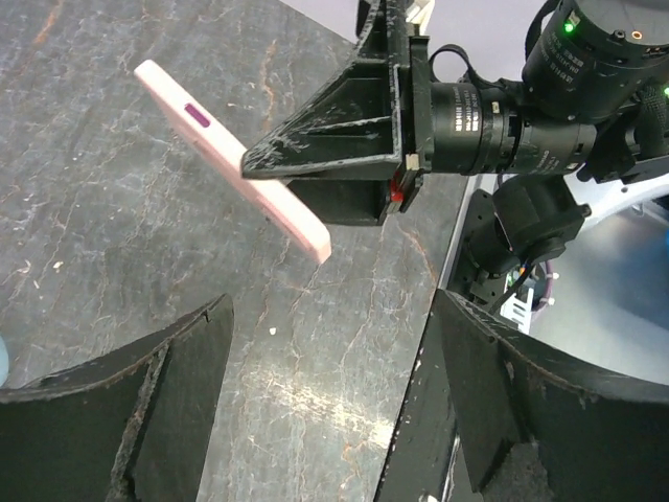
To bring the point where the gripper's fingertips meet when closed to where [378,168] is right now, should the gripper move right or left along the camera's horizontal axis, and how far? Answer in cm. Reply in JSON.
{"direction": "right", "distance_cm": 2.1}

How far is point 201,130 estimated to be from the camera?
8.65 inches

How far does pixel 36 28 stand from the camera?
1.524 ft

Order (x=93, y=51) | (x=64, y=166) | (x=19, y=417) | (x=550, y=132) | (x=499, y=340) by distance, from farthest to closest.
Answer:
1. (x=93, y=51)
2. (x=64, y=166)
3. (x=550, y=132)
4. (x=499, y=340)
5. (x=19, y=417)

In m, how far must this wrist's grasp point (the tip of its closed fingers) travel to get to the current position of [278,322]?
0.27

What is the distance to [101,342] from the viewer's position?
352mm

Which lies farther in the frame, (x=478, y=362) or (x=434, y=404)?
(x=434, y=404)

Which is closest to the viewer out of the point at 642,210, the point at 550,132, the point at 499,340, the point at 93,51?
the point at 499,340

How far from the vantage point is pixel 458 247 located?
0.52 m

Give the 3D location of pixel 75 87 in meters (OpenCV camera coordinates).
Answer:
(-0.293, -0.183, 0.449)

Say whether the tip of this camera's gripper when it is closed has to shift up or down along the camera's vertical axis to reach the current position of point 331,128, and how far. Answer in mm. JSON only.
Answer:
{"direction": "up", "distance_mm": 83}

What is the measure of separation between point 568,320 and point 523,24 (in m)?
0.42

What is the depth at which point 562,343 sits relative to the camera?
509 mm

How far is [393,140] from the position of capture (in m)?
0.20

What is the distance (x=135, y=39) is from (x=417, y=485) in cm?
59.7

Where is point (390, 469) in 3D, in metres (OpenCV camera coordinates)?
(0.047, 0.204, 0.383)

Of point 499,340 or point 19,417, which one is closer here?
point 19,417

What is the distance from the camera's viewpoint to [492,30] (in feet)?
1.94

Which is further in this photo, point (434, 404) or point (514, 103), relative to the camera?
point (434, 404)

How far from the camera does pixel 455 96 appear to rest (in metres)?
0.24

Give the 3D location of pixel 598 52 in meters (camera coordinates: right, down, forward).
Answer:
(0.117, -0.090, 0.183)

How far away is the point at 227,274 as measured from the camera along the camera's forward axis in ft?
1.36

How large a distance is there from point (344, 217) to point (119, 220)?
24.9cm

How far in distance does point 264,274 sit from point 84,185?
200mm

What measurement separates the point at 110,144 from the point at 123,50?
0.467 feet

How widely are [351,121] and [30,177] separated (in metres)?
0.35

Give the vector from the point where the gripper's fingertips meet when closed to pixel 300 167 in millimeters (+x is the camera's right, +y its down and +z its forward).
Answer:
(-19, -62, 62)
